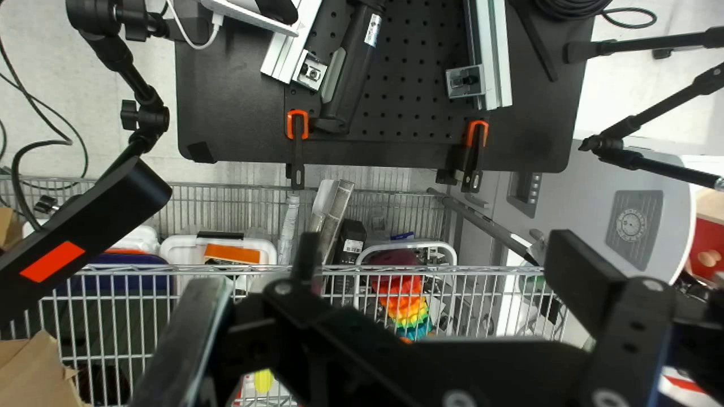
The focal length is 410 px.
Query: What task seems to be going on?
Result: It's unclear, but the gripper is held over wire baskets of items beside a black table.
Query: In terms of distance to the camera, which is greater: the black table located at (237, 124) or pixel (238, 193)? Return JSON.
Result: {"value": "pixel (238, 193)"}
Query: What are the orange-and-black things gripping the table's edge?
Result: Spring clamps
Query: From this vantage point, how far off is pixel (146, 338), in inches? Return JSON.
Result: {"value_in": 38.0}
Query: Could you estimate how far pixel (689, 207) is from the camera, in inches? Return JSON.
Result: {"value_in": 23.9}
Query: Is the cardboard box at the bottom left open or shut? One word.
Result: Open
